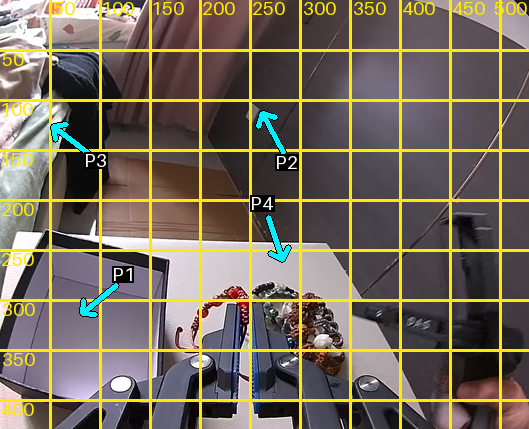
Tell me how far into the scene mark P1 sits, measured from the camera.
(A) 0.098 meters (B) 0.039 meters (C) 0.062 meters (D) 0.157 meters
(D) 0.157 meters
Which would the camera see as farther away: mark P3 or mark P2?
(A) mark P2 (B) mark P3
(A) mark P2
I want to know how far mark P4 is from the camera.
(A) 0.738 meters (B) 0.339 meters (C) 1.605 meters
(B) 0.339 meters
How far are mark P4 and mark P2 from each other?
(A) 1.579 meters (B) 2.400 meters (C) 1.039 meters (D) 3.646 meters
(C) 1.039 meters
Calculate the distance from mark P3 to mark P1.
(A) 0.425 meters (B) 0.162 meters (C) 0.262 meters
(A) 0.425 meters
